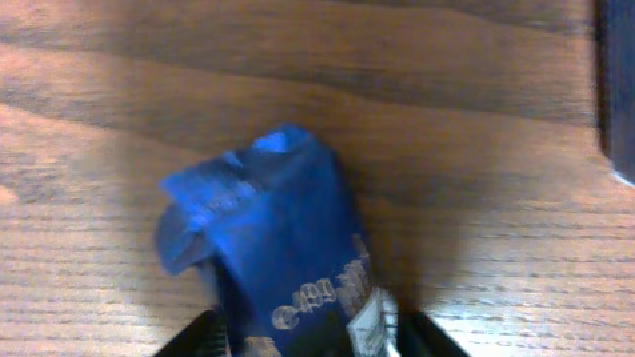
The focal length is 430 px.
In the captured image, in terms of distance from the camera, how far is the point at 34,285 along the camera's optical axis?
0.10 metres

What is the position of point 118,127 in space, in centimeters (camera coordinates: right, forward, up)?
(-3.9, 8.4, 1.0)

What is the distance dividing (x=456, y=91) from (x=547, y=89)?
1.6 centimetres

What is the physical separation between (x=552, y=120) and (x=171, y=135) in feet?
0.24

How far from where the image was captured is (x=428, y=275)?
0.09 m

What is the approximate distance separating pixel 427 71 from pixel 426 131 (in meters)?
0.01

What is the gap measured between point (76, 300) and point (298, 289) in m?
0.06

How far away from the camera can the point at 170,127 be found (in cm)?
8.4

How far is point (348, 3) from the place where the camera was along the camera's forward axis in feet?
0.25

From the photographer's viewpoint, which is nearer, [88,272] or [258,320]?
[258,320]

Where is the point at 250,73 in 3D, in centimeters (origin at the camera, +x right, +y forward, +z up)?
(-1.3, 8.0, 1.9)

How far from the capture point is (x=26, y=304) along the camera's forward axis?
0.10 metres

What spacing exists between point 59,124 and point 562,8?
0.314ft

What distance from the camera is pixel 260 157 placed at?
0.260 feet

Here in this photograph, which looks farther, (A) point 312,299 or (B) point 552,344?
(B) point 552,344

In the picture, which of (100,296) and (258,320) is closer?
(258,320)

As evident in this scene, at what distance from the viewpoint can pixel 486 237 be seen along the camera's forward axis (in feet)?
0.29

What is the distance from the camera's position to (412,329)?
84mm

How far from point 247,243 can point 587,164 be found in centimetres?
6.6

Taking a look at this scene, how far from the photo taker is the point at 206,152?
8.5 centimetres

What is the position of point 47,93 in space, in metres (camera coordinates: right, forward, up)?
(-0.052, 0.083, 0.016)
